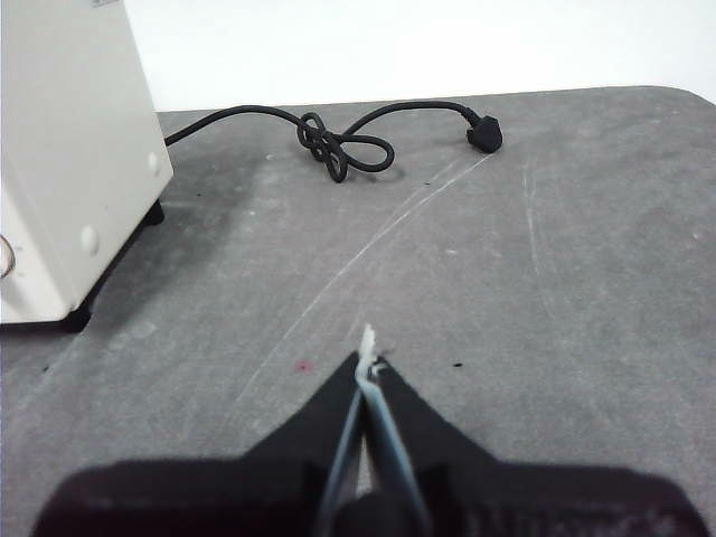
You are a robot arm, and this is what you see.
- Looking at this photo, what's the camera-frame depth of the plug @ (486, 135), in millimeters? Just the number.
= 516
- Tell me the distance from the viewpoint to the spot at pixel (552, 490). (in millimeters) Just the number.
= 54
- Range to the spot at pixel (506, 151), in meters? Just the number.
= 0.532
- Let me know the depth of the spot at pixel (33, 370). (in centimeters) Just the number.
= 30.1
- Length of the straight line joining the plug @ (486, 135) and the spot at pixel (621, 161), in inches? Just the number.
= 5.2
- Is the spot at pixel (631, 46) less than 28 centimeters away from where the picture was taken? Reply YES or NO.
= NO
